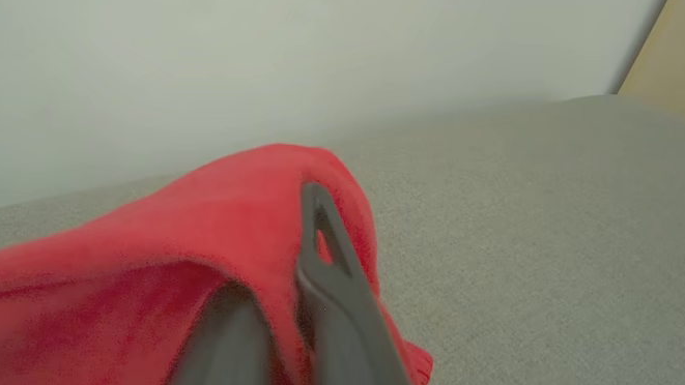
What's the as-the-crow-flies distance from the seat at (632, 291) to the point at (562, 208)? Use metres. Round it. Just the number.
0.08

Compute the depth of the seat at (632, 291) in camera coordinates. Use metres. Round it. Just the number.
0.34

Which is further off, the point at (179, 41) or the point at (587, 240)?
point at (179, 41)

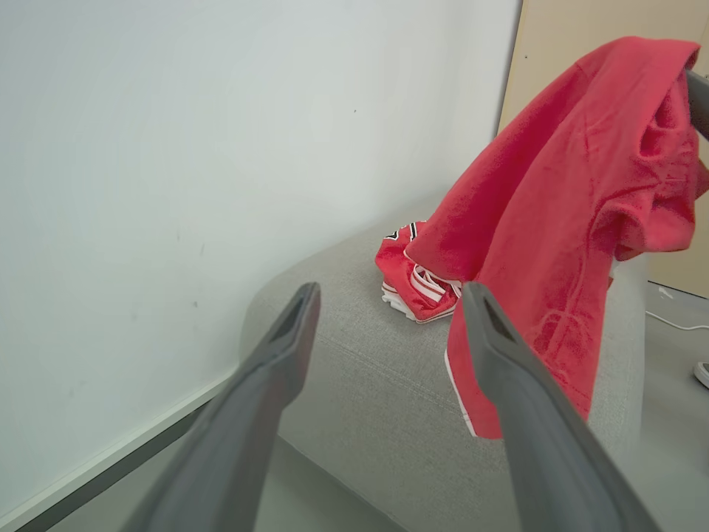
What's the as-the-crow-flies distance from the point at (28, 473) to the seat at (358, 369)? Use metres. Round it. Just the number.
0.47

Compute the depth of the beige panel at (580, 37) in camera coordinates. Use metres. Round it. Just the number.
1.12

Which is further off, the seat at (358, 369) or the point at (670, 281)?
point at (670, 281)

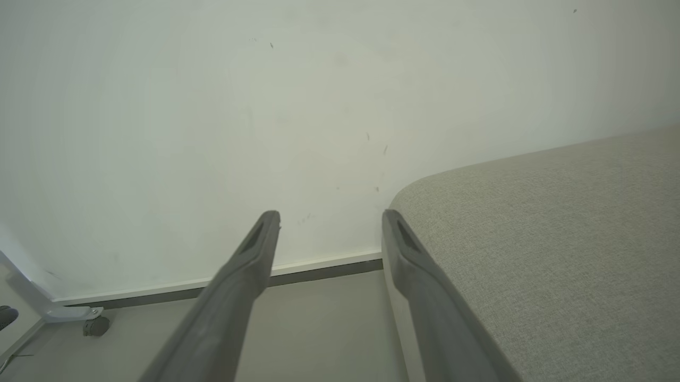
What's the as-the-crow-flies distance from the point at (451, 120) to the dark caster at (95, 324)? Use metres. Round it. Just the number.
1.07

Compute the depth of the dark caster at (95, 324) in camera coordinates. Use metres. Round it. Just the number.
0.70

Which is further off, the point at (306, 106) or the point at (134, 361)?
point at (134, 361)

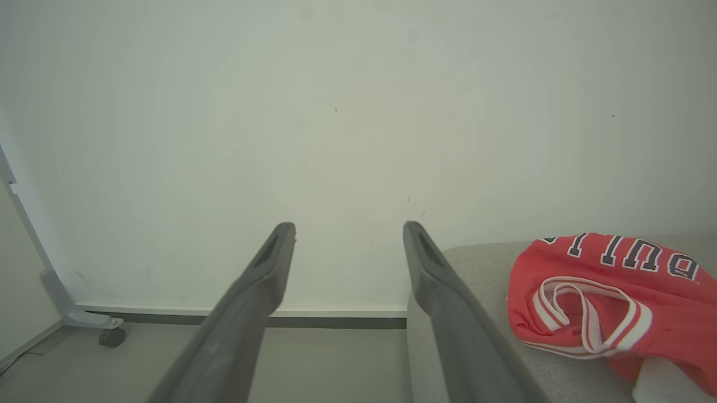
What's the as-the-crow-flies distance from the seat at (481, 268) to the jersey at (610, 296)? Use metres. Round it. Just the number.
0.17

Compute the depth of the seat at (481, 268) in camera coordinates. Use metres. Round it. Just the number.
0.42

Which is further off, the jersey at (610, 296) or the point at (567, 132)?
point at (567, 132)

